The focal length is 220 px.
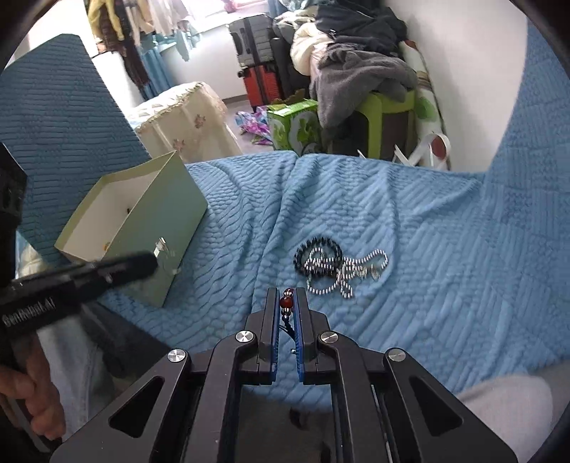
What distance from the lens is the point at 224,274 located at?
25.0 centimetres

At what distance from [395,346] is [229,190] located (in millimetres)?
319

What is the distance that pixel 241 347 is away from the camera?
7.1 centimetres

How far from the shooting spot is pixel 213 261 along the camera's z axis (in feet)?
0.87

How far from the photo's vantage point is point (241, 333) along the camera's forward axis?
0.08m

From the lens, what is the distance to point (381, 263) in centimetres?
22.4

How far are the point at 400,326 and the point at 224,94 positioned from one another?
2.48 metres

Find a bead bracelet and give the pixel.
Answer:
[286, 303]

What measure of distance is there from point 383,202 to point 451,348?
203 millimetres

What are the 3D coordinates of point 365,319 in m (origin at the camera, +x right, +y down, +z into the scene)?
(0.080, 0.079, 0.192)

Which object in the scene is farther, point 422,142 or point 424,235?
point 422,142

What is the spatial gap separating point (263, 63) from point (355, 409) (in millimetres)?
1656

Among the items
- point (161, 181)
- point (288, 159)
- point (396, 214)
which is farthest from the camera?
point (288, 159)

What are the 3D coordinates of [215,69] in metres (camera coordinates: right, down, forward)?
(-0.680, -1.710, 1.652)

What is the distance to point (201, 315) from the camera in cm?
22.4

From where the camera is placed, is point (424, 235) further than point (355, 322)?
Yes

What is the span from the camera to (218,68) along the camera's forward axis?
1649mm

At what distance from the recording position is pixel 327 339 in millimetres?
76
